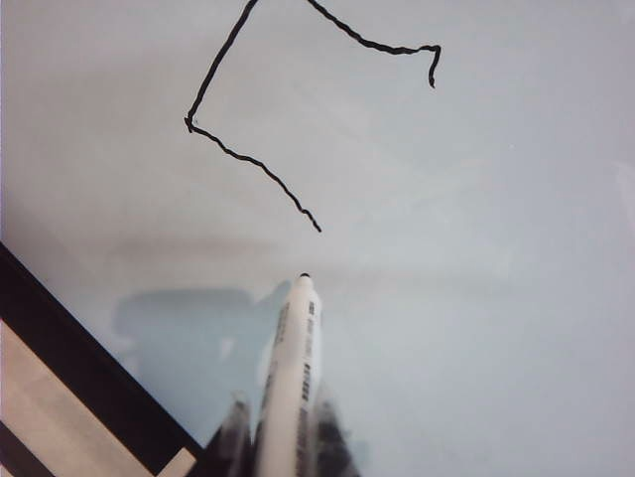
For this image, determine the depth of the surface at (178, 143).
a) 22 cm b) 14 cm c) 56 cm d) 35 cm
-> a) 22 cm
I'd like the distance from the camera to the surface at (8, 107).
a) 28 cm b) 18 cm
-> a) 28 cm
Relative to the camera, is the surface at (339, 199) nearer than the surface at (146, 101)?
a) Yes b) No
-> a) Yes
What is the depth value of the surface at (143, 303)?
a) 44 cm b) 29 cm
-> b) 29 cm
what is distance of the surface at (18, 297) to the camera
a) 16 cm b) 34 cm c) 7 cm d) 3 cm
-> b) 34 cm
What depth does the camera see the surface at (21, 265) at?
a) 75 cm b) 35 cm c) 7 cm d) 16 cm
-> b) 35 cm
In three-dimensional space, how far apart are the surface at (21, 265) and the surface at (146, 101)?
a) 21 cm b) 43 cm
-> a) 21 cm
